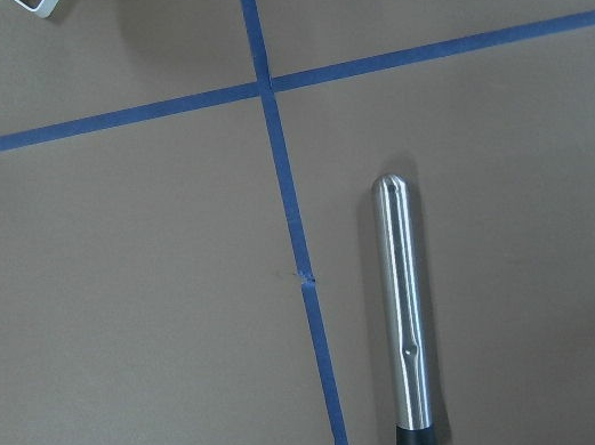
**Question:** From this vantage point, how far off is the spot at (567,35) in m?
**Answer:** 0.361 m

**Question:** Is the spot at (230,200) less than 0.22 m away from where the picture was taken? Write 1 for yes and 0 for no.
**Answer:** 0

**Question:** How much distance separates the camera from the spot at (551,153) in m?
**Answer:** 0.366 m

